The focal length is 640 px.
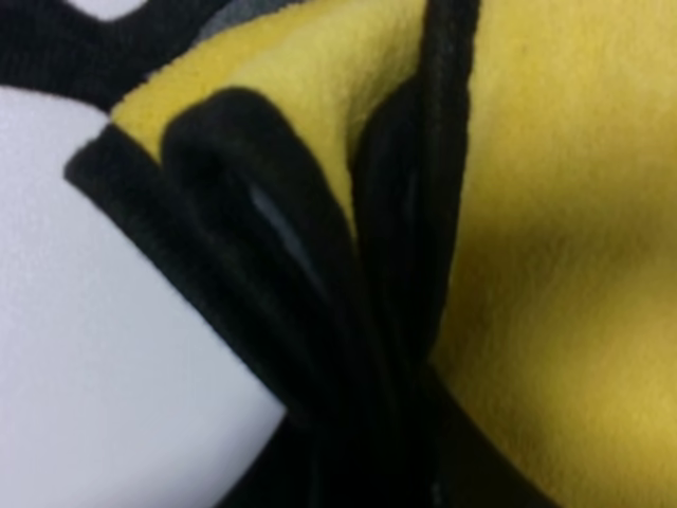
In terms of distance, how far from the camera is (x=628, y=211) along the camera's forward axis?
122mm

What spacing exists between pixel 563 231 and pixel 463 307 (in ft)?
0.078

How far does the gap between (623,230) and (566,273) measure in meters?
0.013

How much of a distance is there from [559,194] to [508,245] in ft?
0.045

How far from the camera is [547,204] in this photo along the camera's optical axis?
12.3 centimetres

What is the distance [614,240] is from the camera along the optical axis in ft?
0.401

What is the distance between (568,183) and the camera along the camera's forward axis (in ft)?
0.403

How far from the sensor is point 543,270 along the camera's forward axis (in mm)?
122

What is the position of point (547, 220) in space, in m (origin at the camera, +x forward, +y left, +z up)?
(0.123, -0.040, 0.006)

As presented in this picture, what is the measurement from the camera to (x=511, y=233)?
0.403ft

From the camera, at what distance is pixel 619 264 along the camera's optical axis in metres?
0.122

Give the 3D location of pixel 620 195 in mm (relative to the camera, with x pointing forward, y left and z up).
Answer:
(122, -53, 10)

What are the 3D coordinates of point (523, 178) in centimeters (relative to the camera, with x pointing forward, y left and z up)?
(12.3, -3.5, 1.4)

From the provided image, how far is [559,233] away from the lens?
123 mm

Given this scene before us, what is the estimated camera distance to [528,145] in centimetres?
12.3

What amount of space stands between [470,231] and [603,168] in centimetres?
2.7
